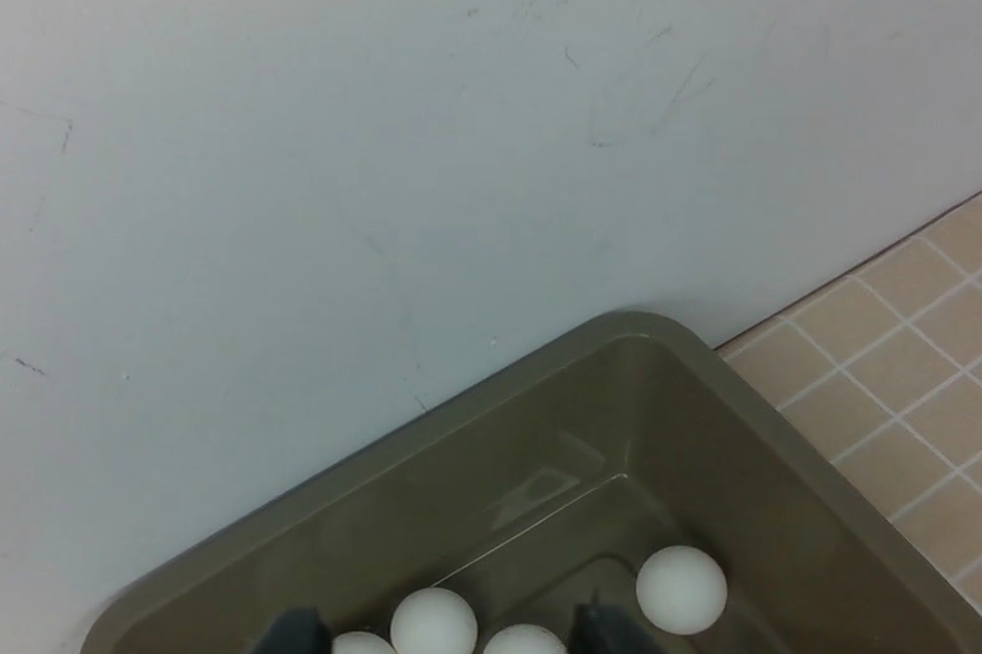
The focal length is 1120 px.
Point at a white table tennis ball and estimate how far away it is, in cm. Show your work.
Location: (680, 576)
Endpoints: (637, 589), (726, 589)
Size in the image = 726 - 637 = 89 px
Physical size ≈ 4.0 cm
Depth = focal length · physical size / size in the image = 1120 · 4.0 / 89 = 50.3 cm
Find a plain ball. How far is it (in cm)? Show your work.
Location: (431, 622)
Endpoints: (390, 632), (476, 632)
Size in the image = 476 - 390 = 86 px
Physical size ≈ 3.9 cm
Depth = focal length · physical size / size in the image = 1120 · 3.9 / 86 = 50.8 cm
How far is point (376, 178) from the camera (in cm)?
38.3
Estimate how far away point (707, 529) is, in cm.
54.7
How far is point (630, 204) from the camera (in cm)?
47.9
